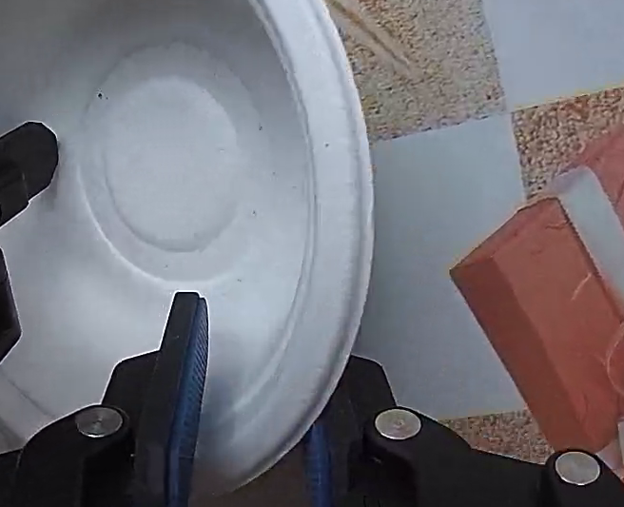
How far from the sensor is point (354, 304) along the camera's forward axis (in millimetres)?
82

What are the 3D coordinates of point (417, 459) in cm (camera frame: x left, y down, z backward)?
(-1.5, 2.9, -7.8)

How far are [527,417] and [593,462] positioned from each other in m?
0.05

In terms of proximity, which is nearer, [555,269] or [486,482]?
[486,482]

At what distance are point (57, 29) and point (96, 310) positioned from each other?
0.07m

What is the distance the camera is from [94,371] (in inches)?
5.42

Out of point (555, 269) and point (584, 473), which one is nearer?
point (584, 473)

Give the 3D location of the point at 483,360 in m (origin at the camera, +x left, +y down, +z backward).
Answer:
(-0.038, 0.024, -0.126)

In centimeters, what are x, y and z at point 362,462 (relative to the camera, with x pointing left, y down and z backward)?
(-0.8, 3.1, -8.3)

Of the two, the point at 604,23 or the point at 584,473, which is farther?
the point at 604,23

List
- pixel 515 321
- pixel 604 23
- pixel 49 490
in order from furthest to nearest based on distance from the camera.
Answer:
pixel 515 321
pixel 604 23
pixel 49 490

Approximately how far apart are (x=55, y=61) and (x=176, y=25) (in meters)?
0.04

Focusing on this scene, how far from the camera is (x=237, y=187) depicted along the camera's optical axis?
0.13m

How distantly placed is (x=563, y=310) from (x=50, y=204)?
12.7 cm

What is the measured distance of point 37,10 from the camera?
12.0 centimetres

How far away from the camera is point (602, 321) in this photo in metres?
0.12

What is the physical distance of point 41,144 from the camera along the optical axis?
0.436ft

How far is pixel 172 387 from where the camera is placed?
9.2 centimetres

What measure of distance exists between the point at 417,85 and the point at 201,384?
73 mm

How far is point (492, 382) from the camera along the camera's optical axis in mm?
127

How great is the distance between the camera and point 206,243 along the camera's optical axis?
13.8cm

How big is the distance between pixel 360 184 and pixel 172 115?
0.07m

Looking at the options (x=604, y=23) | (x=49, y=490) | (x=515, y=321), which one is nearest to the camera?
(x=49, y=490)
